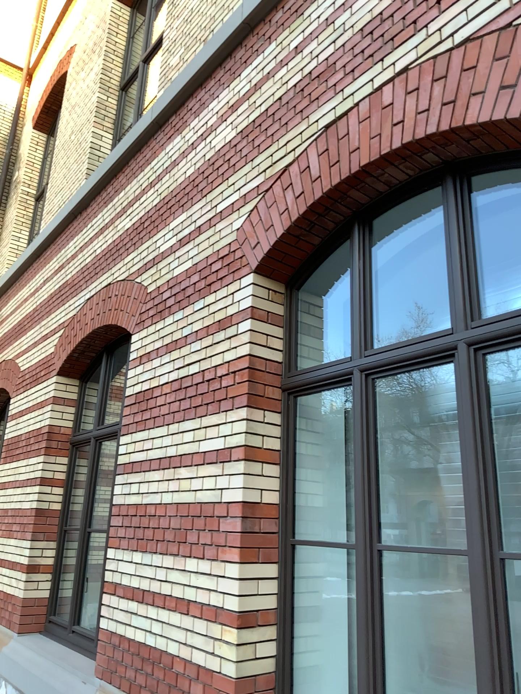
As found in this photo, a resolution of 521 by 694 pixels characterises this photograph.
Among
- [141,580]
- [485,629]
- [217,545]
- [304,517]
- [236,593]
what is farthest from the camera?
[141,580]

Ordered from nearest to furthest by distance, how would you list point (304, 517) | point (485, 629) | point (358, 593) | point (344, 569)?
point (485, 629), point (358, 593), point (344, 569), point (304, 517)

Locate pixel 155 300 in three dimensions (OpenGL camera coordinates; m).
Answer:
(-0.78, 0.29, -4.26)

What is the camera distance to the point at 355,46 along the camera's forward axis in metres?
2.94

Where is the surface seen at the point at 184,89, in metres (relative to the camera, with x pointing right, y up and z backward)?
(-0.61, 2.04, -4.69)

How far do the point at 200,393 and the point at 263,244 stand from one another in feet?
3.15

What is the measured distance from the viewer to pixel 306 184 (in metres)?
3.04

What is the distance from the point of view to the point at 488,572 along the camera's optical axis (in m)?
2.06

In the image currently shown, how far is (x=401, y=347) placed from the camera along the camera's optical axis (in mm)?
2578

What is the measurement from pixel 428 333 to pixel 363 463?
0.66 meters

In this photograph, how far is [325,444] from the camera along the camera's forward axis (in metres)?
3.25

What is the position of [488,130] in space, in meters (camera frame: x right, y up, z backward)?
(0.88, 0.81, -2.22)

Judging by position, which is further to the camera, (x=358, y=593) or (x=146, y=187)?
(x=146, y=187)

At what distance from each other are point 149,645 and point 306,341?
1.97 m

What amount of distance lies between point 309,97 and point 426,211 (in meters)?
0.91

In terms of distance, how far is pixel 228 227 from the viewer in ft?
11.9

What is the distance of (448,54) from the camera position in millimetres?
2426

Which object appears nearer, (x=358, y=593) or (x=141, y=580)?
(x=358, y=593)

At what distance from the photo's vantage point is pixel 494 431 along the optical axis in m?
2.21

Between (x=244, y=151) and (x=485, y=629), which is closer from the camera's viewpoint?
(x=485, y=629)

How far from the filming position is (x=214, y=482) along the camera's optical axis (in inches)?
123

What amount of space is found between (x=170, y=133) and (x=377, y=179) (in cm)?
257

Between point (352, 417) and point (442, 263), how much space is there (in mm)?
1159
